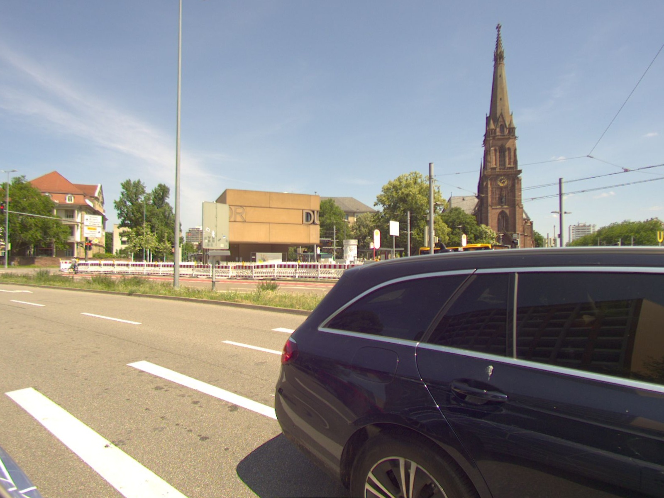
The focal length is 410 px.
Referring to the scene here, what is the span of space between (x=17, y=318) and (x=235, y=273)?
21.3 meters

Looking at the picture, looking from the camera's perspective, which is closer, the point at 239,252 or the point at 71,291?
the point at 71,291

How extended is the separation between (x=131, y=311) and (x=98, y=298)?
17.6ft

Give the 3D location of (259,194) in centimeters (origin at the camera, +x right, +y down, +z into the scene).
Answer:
(-693, -493, 3846)

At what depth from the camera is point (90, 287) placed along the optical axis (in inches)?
733

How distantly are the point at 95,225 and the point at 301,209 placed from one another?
2313 cm

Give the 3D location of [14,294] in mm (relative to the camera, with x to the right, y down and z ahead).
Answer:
(-13844, 1892, 17606)

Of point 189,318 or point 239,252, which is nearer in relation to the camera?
point 189,318

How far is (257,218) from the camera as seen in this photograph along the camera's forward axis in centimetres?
3826

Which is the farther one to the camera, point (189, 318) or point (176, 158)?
point (176, 158)

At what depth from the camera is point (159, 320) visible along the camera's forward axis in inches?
372

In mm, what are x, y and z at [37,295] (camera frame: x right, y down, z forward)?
(-12203, 1852, 16788)

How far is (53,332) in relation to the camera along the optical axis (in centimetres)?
808

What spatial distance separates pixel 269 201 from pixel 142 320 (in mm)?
30014

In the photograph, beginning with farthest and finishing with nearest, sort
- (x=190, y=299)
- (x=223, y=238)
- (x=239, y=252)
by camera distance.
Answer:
(x=239, y=252) → (x=223, y=238) → (x=190, y=299)

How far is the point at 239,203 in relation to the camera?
37.7 metres

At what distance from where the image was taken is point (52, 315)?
34.5 feet

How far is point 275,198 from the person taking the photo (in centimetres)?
3898

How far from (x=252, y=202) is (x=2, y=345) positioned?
31755 mm

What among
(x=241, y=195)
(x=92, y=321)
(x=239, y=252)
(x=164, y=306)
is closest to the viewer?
(x=92, y=321)

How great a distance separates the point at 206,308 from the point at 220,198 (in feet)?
98.3

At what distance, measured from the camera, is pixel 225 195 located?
122ft

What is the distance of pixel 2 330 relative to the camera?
8.39 meters
